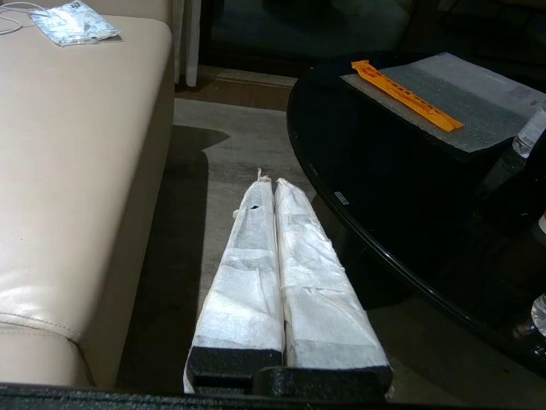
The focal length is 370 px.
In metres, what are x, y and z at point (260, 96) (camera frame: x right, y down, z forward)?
(-0.060, -0.481, 1.649)

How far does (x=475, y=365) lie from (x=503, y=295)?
54.5cm

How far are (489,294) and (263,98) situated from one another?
4.474 feet

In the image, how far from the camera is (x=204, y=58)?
1.725 metres

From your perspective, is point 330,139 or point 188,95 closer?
point 330,139

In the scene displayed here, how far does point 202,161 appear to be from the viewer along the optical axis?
4.029 feet

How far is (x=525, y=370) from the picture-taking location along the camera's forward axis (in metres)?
0.897

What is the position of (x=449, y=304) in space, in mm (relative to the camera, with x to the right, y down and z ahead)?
(189, 108, 415)

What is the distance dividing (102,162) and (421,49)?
178.8 centimetres

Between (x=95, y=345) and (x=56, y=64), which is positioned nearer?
(x=95, y=345)

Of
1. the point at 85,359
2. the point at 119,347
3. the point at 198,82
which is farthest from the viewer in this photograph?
the point at 198,82

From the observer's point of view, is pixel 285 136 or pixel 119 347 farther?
pixel 285 136

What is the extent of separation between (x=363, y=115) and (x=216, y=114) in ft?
2.894

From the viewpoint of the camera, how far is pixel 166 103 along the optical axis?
777mm

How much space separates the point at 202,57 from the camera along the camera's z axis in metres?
1.719

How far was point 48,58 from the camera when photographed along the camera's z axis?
2.028 ft

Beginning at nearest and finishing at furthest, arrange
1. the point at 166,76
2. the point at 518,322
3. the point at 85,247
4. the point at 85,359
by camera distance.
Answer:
the point at 85,359
the point at 85,247
the point at 518,322
the point at 166,76

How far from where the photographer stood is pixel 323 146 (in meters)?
0.602

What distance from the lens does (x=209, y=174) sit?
118.5 cm

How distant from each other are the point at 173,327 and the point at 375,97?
64.0cm

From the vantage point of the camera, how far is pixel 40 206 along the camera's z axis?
393 millimetres

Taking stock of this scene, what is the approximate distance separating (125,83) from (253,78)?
121.8cm

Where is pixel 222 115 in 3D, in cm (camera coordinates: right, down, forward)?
(-20.8, -35.9, 147.2)
